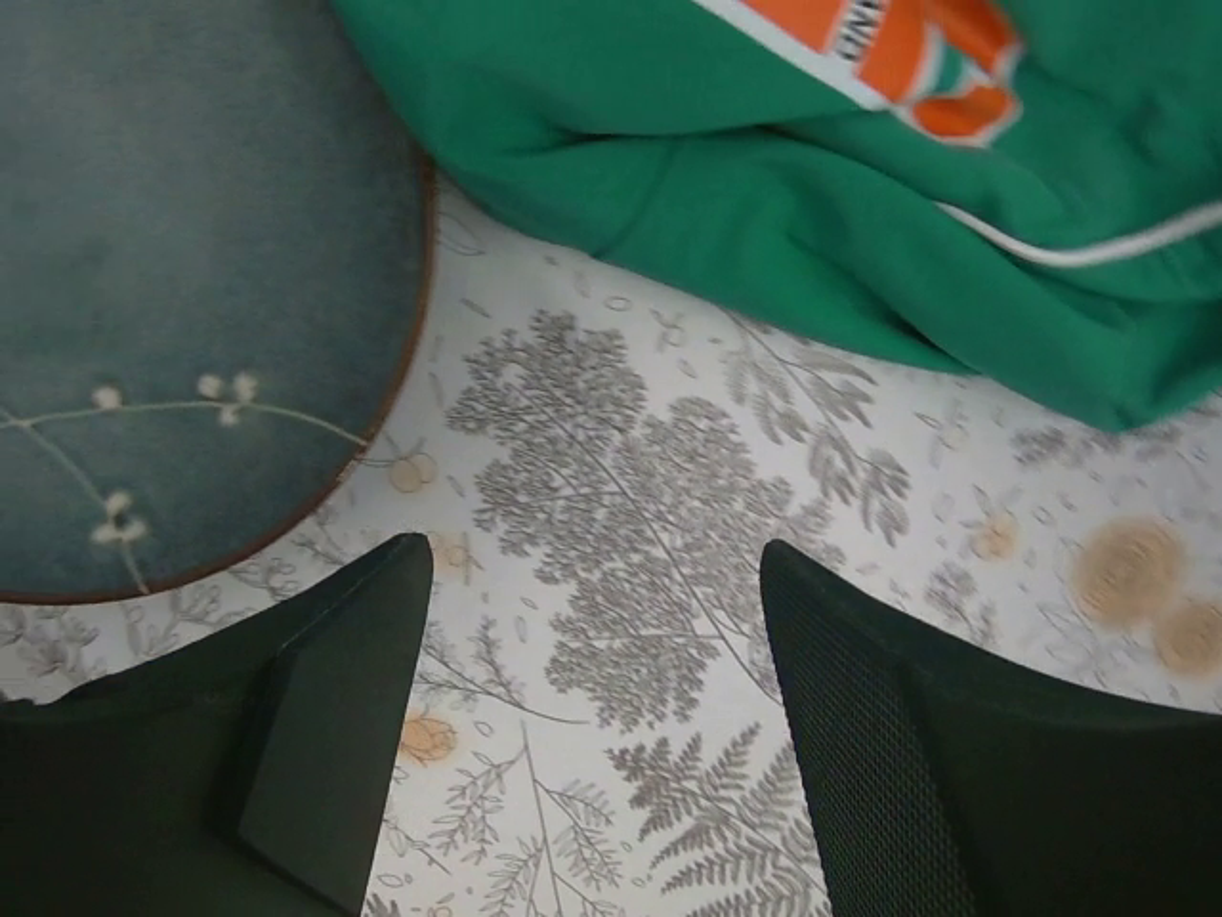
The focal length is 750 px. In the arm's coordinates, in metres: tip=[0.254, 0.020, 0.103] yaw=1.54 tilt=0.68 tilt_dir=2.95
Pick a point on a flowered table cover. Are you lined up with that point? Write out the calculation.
Flowered table cover: pixel (600, 444)
Going straight down, the gripper lands at: (557, 465)
Offset right in the image ≈ 0.013 m
Offset up in the image ≈ 0.006 m
Image right, in the arm's axes = (cos(yaw), sin(yaw)) = (cos(1.54), sin(1.54)) = (0.031, 1.000)
Image up, in the arm's axes = (-sin(yaw), cos(yaw)) = (-1.000, 0.031)
Move = offset right * image right + offset up * image up = 0.013 * (0.031, 1.000) + 0.006 * (-1.000, 0.031) = (-0.006, 0.013) m
Target = tip + move = (0.254, 0.020) + (-0.006, 0.013) = (0.248, 0.033) m
Length of the move = sqrt((-0.006)^2 + 0.013^2) = 0.014 m
Lined up (within 0.02 m)? 0.014 < 0.02, so yes
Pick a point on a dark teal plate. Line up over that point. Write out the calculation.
Dark teal plate: pixel (218, 191)
Going straight down, the gripper lands at: (557, 465)
Offset right in the image ≈ -0.092 m
Offset up in the image ≈ 0.078 m
Image right, in the arm's axes = (cos(yaw), sin(yaw)) = (cos(1.54), sin(1.54)) = (0.031, 1.000)
Image up, in the arm's axes = (-sin(yaw), cos(yaw)) = (-1.000, 0.031)
Move = offset right * image right + offset up * image up = -0.092 * (0.031, 1.000) + 0.078 * (-1.000, 0.031) = (-0.081, -0.090) m
Target = tip + move = (0.254, 0.020) + (-0.081, -0.090) = (0.173, -0.070) m
Length of the move = sqrt((-0.081)^2 + (-0.090)^2) = 0.121 m
Lined up before moving (within 0.02 m)? 0.121 >= 0.02, so no
